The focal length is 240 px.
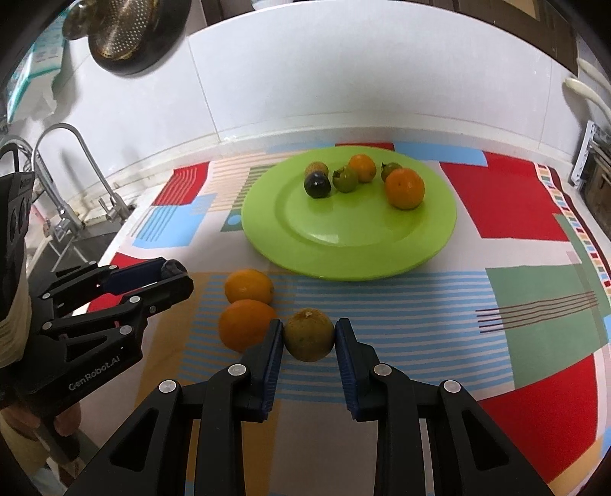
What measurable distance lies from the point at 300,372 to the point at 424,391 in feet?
0.309

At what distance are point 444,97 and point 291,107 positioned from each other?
231 mm

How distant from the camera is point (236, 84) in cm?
26.0

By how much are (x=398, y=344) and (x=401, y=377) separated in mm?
83

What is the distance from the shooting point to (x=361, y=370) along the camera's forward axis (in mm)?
75

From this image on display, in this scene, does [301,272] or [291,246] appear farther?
[291,246]

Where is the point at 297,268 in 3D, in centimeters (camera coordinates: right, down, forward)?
(-0.8, 0.5, 17.5)

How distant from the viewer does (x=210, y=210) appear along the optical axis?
278 mm

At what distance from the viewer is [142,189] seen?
0.395 m

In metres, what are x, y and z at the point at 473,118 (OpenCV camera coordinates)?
(0.259, -0.227, 0.249)

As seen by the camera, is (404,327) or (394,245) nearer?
(404,327)

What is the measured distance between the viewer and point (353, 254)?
0.183 m

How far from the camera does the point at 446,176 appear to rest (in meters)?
0.257

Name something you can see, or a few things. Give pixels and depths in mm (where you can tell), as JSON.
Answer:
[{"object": "yellow-green citrus", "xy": [309, 335], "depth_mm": 107}, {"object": "orange", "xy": [404, 188], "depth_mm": 198}, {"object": "green plate", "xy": [343, 244], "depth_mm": 201}, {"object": "colander", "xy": [126, 34]}]

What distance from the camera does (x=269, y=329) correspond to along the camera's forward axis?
0.348 feet

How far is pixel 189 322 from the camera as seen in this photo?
178 mm

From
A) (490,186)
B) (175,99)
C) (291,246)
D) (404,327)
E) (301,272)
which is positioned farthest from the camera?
(175,99)

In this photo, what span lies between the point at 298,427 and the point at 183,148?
0.440 meters
